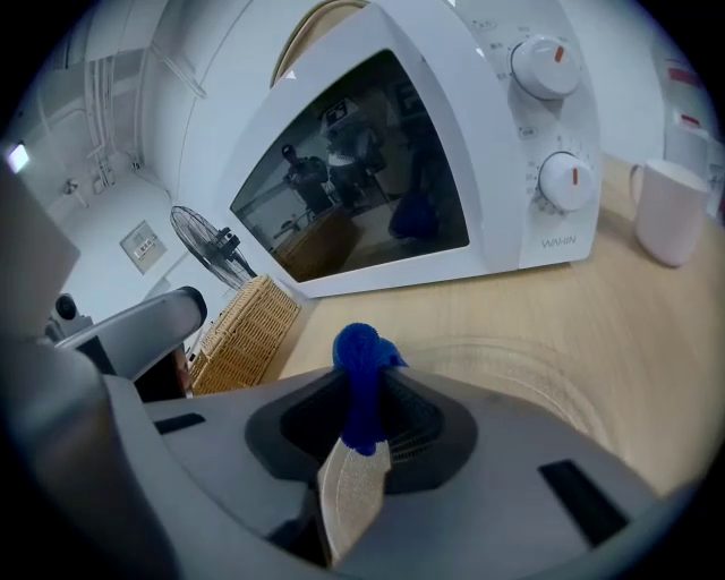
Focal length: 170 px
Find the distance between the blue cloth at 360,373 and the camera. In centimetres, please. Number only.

10.0

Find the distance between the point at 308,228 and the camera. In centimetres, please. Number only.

19.5

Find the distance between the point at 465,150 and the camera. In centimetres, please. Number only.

8.7

